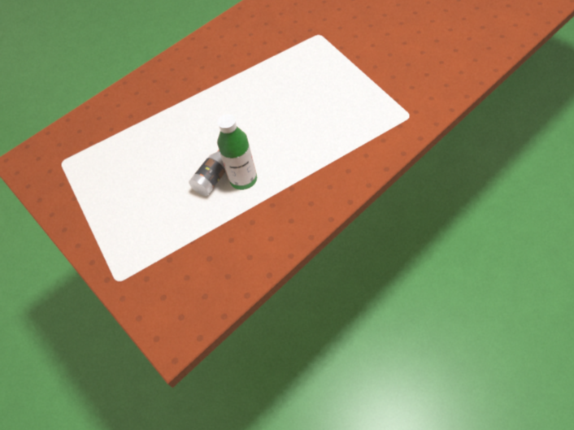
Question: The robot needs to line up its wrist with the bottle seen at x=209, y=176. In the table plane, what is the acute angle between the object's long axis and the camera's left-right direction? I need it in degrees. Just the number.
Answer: 60

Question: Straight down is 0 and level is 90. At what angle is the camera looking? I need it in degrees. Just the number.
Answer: 33

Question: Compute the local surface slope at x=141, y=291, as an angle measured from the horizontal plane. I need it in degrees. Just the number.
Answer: 0

